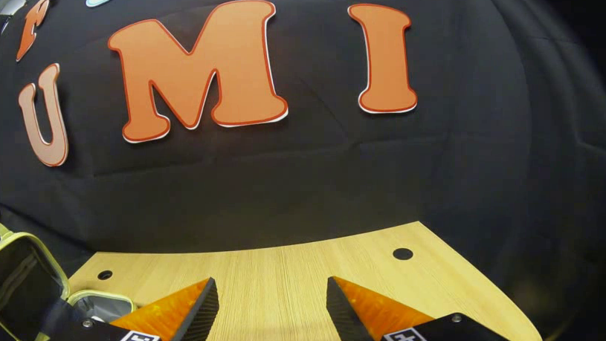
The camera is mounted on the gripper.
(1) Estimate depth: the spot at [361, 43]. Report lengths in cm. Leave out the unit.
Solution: 48.0
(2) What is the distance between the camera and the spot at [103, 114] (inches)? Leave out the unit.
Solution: 15.9
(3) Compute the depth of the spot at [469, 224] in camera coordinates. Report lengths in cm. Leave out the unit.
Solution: 79.3
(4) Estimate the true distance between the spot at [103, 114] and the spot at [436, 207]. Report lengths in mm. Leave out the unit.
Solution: 979
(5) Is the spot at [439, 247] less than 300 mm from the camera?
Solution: No
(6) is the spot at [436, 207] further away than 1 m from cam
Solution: No
